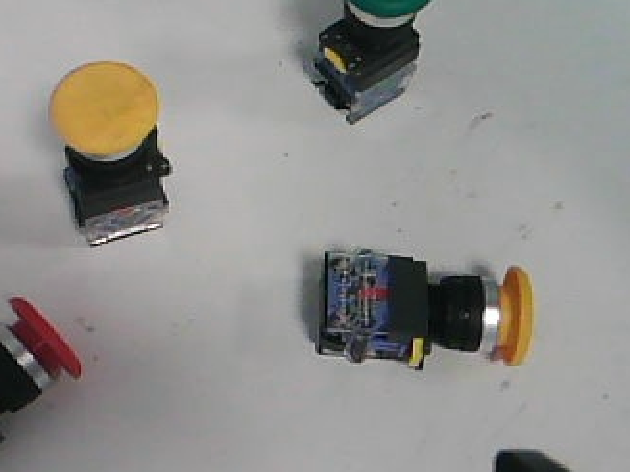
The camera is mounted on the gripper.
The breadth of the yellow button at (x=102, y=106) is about 37 mm.
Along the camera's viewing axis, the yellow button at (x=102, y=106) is 323 mm out.
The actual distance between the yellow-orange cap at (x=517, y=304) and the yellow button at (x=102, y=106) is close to 165 mm.
